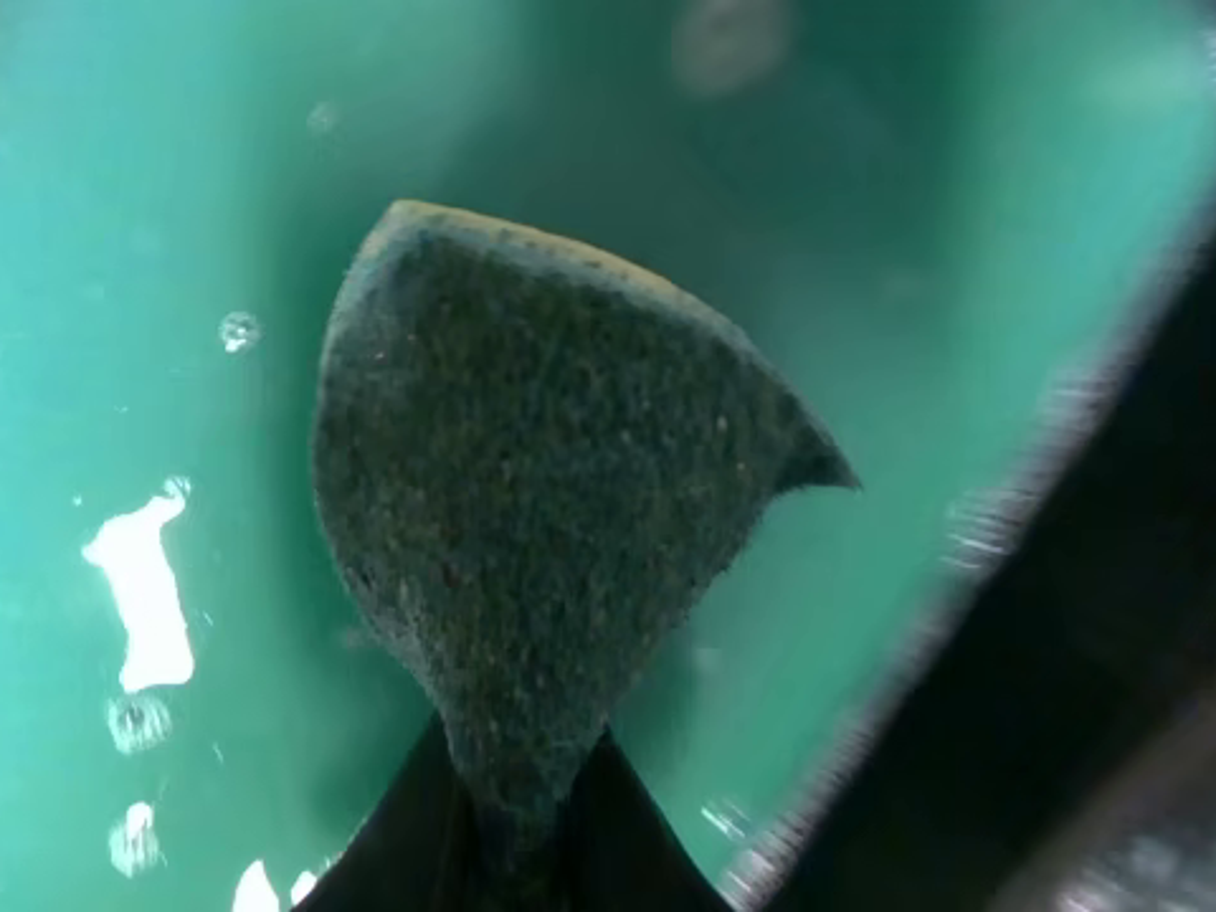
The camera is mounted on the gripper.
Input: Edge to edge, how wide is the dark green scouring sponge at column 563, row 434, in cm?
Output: 4.6cm.
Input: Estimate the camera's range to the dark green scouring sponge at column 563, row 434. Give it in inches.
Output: 3.0in.
